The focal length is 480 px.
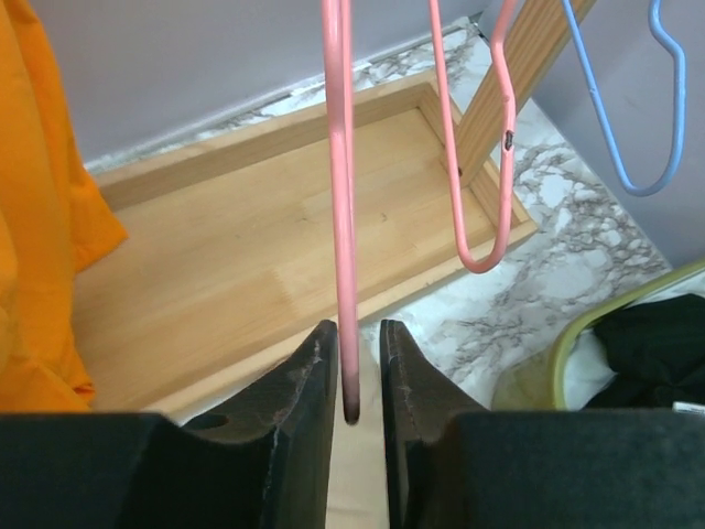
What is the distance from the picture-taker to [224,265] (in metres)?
0.500

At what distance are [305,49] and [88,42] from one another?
0.771 feet

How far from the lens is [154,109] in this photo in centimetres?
51.8

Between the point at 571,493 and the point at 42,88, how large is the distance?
1.294 ft

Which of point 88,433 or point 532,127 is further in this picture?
point 532,127

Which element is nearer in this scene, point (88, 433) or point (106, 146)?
point (88, 433)

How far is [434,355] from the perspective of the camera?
0.502m

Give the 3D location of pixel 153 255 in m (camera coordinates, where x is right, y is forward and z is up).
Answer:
(-0.199, 0.493, 0.009)

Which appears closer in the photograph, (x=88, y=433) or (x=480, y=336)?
(x=88, y=433)

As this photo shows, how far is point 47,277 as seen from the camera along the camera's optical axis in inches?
12.57

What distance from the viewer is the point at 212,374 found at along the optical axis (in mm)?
456

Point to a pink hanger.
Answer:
[342, 187]

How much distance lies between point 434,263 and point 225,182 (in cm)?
24.8

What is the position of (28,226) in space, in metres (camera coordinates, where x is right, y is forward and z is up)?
(-0.190, 0.292, 0.022)

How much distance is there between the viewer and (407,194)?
1.847ft

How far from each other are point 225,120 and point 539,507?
59.0 cm

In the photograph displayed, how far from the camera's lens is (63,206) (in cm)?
38.3

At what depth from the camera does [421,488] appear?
51 mm
